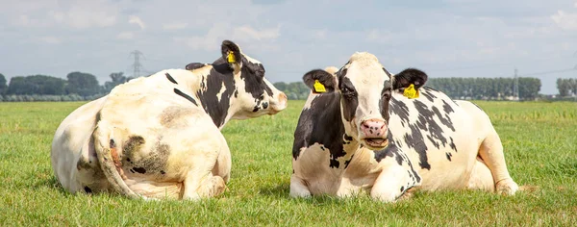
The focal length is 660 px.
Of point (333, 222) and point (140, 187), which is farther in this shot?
point (140, 187)

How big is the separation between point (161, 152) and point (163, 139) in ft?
0.48

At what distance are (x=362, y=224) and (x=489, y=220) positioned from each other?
1210mm

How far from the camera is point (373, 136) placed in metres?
5.98

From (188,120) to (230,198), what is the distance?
1048mm

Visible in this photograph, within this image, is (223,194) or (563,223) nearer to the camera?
(563,223)

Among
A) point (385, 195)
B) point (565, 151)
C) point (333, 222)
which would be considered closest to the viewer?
point (333, 222)

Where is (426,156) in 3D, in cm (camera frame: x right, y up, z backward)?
(164, -51, -787)

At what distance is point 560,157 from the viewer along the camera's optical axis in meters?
11.1

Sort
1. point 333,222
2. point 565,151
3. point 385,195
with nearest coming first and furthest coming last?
1. point 333,222
2. point 385,195
3. point 565,151

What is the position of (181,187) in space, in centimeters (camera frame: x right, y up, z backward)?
(-120, -82, -738)

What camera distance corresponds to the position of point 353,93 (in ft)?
21.1

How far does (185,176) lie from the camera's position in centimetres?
729

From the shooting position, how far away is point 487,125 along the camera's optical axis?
29.6 ft

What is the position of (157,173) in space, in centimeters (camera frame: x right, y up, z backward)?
(-142, -65, -713)

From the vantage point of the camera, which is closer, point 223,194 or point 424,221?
point 424,221

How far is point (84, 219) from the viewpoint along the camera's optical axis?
5.79 m

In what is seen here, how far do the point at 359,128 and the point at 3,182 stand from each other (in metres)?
4.96

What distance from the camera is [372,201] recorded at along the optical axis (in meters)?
6.67

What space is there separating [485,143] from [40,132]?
15.2 meters

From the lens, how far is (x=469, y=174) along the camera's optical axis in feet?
28.4

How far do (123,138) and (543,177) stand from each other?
5867 millimetres

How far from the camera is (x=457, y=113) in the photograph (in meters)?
8.82
